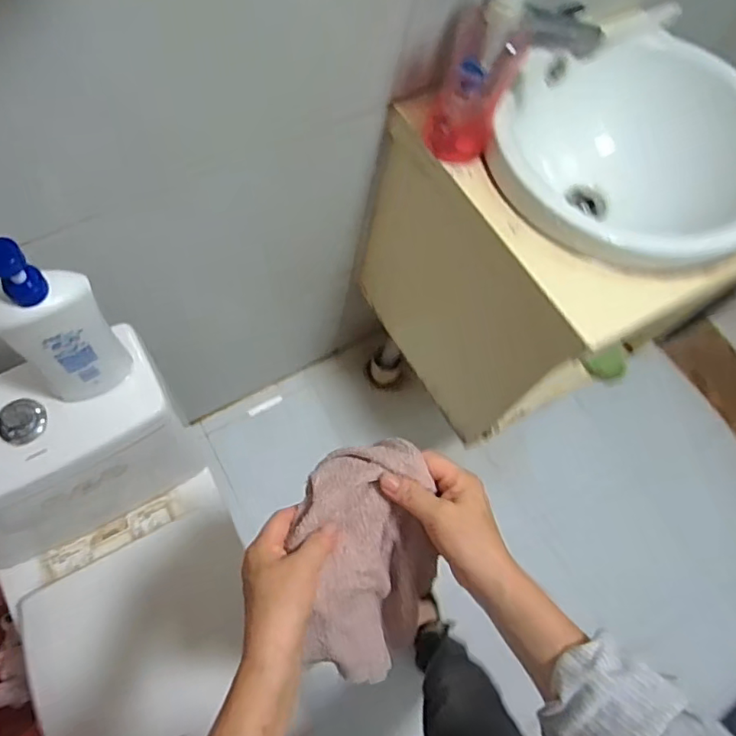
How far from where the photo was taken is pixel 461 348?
3.234 ft

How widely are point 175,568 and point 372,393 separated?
0.782 meters

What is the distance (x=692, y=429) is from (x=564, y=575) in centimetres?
49.9

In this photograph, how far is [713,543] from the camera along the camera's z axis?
1.434 m

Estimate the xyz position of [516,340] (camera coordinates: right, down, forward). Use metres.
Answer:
(0.205, -0.038, 0.831)

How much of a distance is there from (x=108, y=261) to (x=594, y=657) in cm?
83.1

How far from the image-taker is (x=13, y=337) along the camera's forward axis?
0.501 metres

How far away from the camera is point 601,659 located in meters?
0.384

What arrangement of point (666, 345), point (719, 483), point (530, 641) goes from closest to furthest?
point (530, 641) → point (719, 483) → point (666, 345)

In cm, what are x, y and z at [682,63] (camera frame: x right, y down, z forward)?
(43.2, -42.7, 86.1)

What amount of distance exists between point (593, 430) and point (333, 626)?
1275mm

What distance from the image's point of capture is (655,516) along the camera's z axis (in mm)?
1484

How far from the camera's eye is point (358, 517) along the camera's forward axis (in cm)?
46.0

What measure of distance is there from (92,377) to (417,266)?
576 mm

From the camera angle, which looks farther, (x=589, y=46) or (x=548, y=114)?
(x=548, y=114)

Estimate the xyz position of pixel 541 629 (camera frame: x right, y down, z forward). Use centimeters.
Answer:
(11.7, 18.3, 40.1)

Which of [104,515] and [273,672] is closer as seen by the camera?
[273,672]

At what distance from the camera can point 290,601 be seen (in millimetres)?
384

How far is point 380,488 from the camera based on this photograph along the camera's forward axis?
45.4 cm

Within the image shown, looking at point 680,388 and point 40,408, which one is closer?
point 40,408

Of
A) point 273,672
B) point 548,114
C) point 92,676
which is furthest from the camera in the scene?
point 548,114

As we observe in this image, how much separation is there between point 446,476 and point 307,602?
14.7 centimetres

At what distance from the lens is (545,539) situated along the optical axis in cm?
150.6
